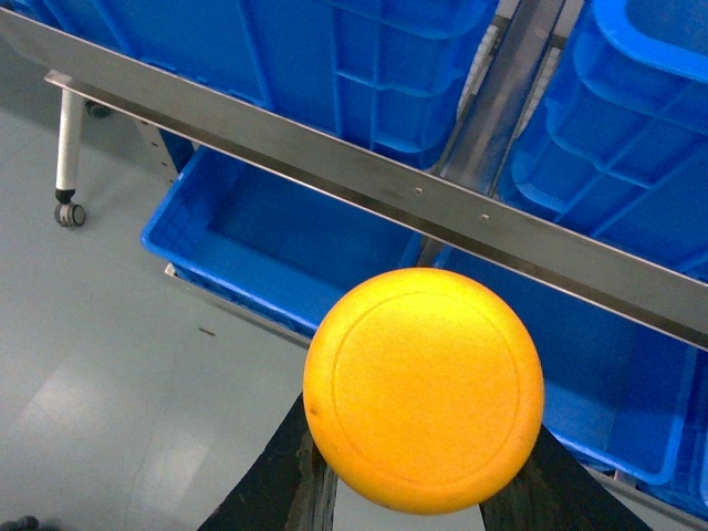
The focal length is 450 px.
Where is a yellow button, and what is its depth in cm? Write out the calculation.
Pixel: (423, 389)
Edge pixels: (303, 391), (543, 391)
Span in pixels = 543 − 303 = 240 px
Actual span ≈ 3.7 cm
Depth = focal length × actual span ÷ span in pixels = 450 × 3.7 ÷ 240 = 6.9 cm
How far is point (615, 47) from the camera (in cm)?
19.6
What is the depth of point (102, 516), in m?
0.856
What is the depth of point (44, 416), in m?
0.924
